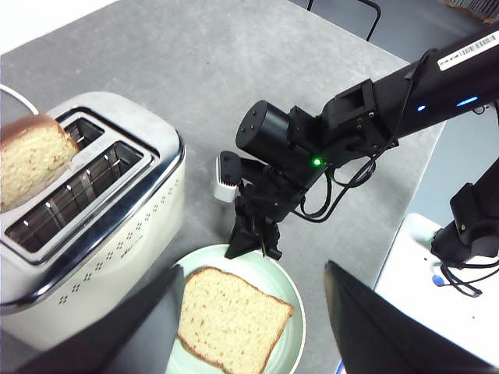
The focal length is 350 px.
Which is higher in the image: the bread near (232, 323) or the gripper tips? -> the gripper tips
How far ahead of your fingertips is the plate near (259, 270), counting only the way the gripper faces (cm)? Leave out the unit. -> 34.0
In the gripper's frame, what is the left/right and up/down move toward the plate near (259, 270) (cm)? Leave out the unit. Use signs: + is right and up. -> [0.5, -22.7]
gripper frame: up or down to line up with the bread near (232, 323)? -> down
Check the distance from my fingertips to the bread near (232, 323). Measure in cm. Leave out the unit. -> 34.3
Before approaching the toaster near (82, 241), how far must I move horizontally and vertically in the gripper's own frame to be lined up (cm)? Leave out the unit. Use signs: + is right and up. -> [-15.5, -8.5]
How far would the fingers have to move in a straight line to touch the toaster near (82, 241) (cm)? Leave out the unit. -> 24.8
